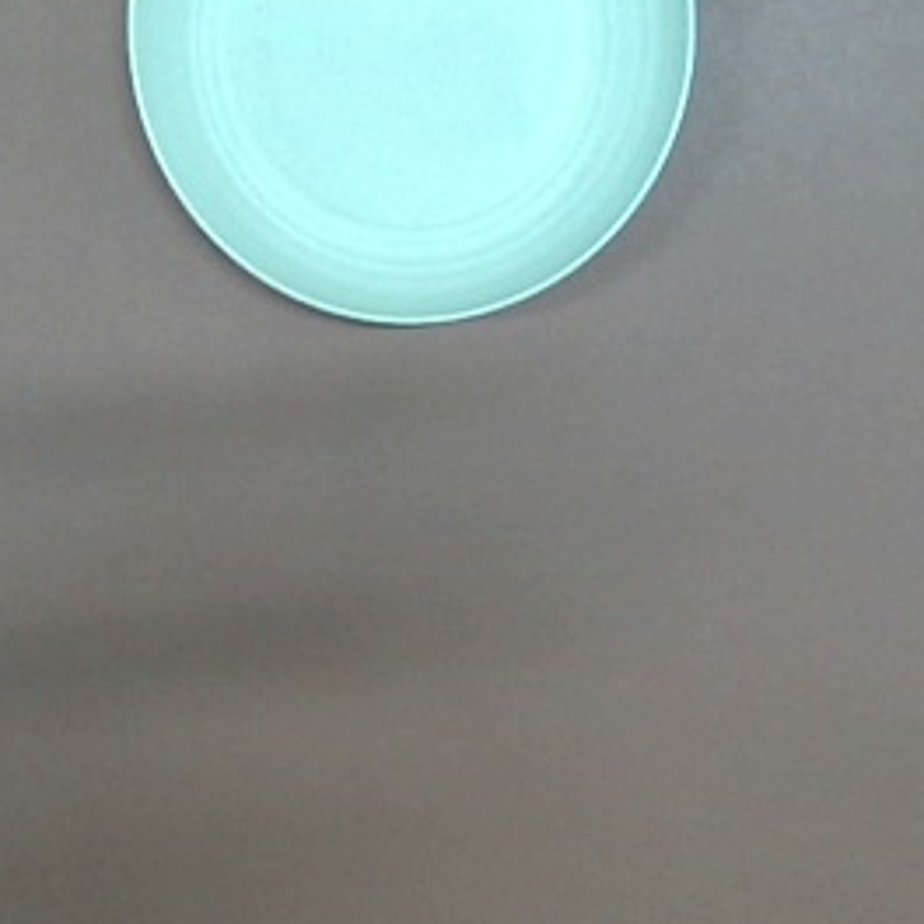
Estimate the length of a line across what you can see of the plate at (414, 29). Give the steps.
Physical size ≈ 22.6 cm
Edge pixels: (131, 28), (694, 28)
Apparent size = 694 - 131 = 563 px
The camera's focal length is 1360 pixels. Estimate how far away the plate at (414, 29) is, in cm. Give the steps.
Distance = focal length × physical size / apparent size = 1360 × 22.6 / 563 = 54.6 cm
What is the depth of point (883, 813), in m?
0.631
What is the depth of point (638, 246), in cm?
57.4
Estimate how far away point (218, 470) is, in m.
0.606
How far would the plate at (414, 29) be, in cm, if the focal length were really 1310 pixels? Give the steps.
Distance = focal length × physical size / apparent size = 1310 × 22.6 / 563 = 52.6 cm
